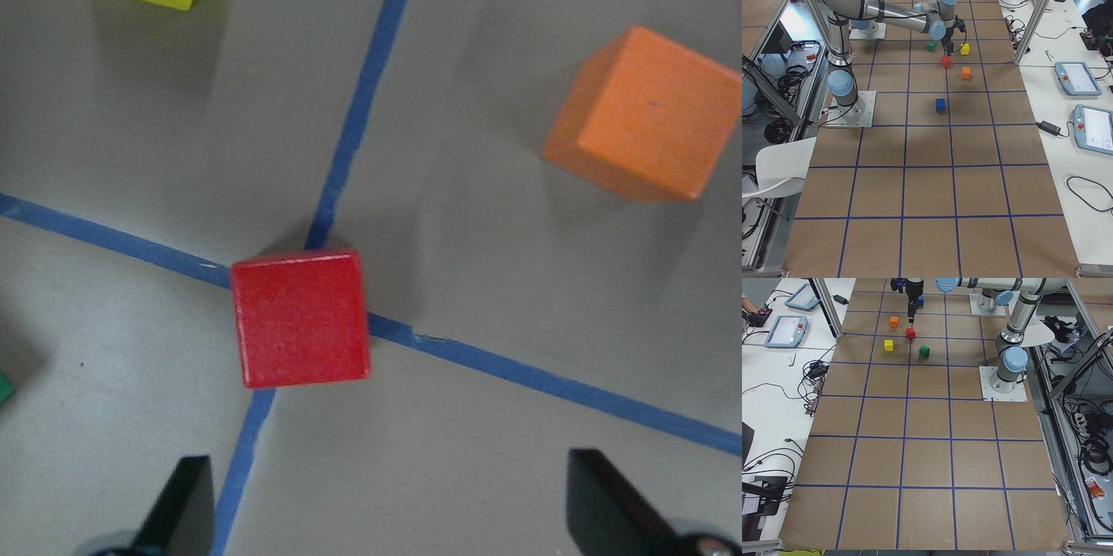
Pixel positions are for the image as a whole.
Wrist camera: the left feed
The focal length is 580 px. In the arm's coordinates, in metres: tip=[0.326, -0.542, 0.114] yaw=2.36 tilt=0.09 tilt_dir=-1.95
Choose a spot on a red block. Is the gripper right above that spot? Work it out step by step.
Red block: pixel (300, 318)
Going straight down, the gripper lands at: (377, 377)
Gap right in the picture: about -0.031 m
Gap up in the picture: about 0.034 m
Picture right, in the arm's axes = (cos(yaw), sin(yaw)) = (cos(2.36), sin(2.36)) = (-0.710, 0.704)
Picture up, in the arm's axes = (-sin(yaw), cos(yaw)) = (-0.704, -0.710)
Move = gap right * picture right + gap up * picture up = -0.031 * (-0.710, 0.704) + 0.034 * (-0.704, -0.710) = (-0.002, -0.046) m
Target = tip + move = (0.326, -0.542) + (-0.002, -0.046) = (0.324, -0.588) m
Length of the move = sqrt((-0.002)^2 + (-0.046)^2) = 0.046 m
Lined up (within 0.02 m)? 0.046 >= 0.02, so no
